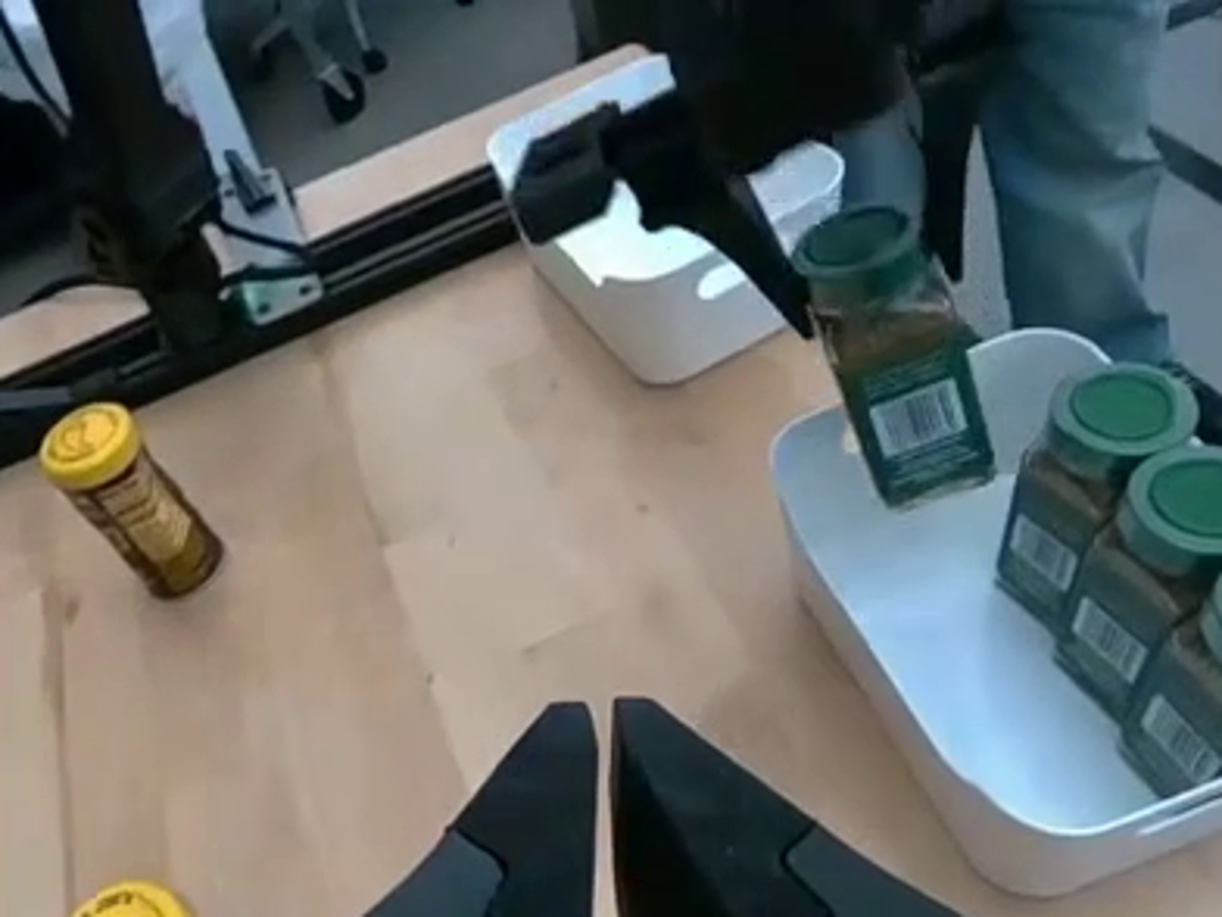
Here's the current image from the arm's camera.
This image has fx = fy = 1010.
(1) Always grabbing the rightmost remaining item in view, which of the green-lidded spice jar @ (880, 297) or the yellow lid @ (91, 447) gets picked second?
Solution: the yellow lid
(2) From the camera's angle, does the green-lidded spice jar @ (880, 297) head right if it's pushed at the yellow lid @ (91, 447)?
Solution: no
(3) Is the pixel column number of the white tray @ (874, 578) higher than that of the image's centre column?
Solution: yes
